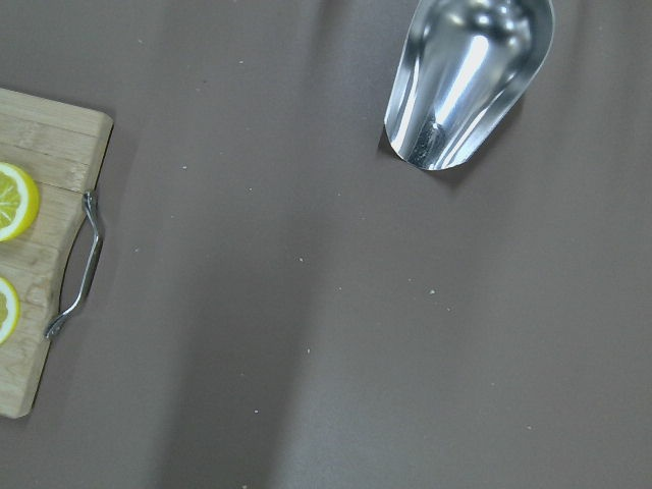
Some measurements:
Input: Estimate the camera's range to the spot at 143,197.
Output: ~0.372 meters
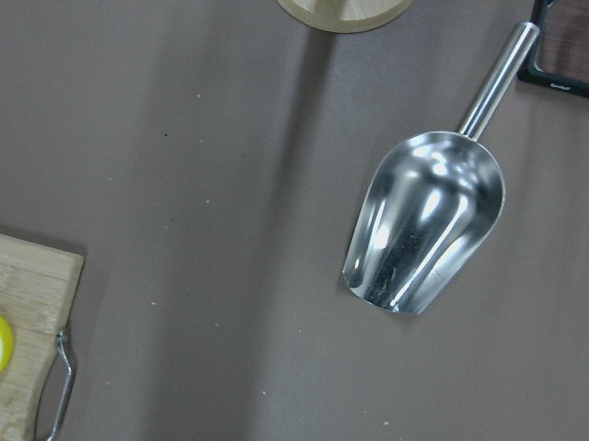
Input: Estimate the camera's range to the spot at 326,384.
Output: ~0.352 meters
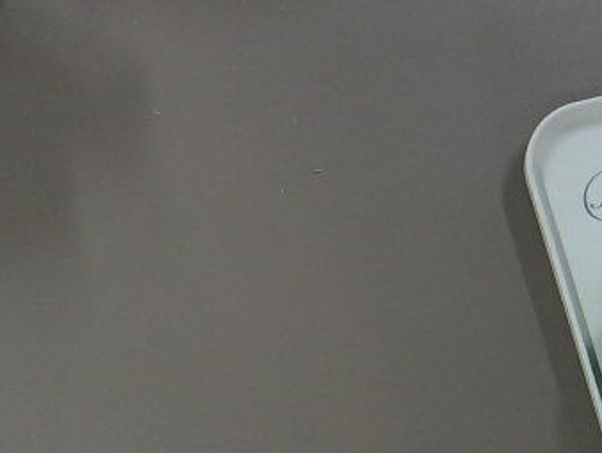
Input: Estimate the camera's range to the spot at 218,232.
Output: ~0.430 meters
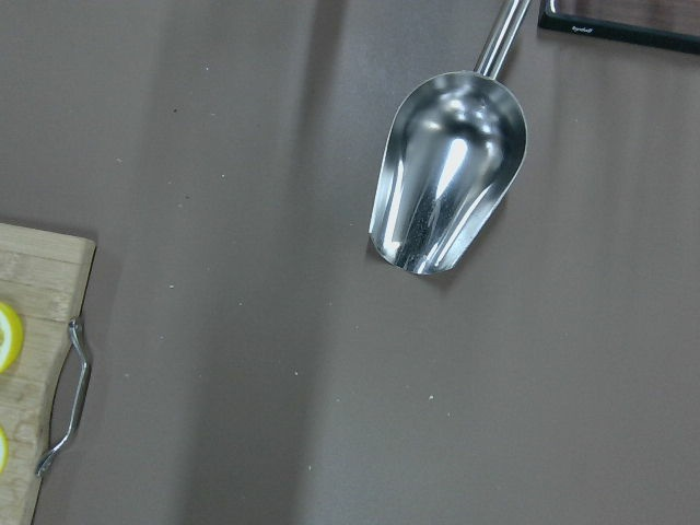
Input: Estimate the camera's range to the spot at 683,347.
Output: ~0.382 meters
